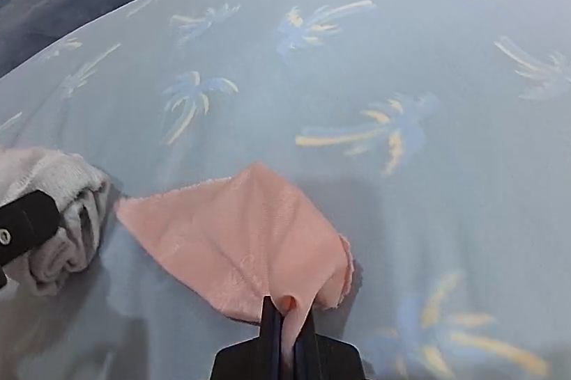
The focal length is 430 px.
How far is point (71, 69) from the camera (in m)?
0.283
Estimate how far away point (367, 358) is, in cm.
12.0
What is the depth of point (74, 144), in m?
0.226
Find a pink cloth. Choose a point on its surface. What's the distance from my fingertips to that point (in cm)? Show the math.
Where the fingertips would meet: at (291, 326), depth: about 12.9 cm
Pink cloth: at (247, 237), depth: about 13.7 cm
Ahead = object depth - fingertip depth = 13.7 - 12.9 = 0.8 cm
Right of the fingertips: about -1.4 cm
Down from the fingertips: about -2.7 cm
Distance = sqrt(ahead^2 + right^2 + down^2) = sqrt(0.8^2 + (-1.4)^2 + (-2.7)^2) = 3.1 cm
